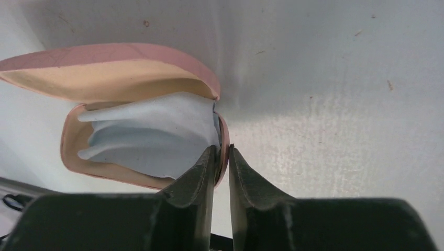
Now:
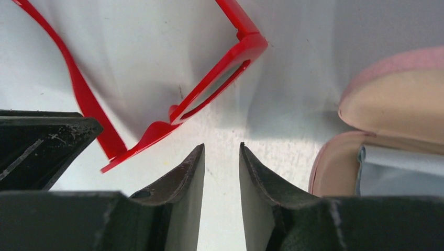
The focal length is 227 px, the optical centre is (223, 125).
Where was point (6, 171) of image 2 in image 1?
out of view
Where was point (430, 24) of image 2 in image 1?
out of view
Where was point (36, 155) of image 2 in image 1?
out of view
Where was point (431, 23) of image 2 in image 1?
out of view
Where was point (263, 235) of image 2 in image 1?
on the gripper
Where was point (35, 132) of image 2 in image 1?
out of view
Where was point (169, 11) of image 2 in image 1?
out of view
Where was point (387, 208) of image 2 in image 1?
on the gripper
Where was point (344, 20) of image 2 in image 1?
out of view
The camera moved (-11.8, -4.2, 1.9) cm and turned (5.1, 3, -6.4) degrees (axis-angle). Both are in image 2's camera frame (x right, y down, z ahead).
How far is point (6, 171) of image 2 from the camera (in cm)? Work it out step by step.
Match in image 1: out of view, so can't triangulate
Depth ≈ 12.3 cm
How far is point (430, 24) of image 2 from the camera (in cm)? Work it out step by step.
Match in image 1: out of view, so can't triangulate
Depth ≈ 9.8 cm
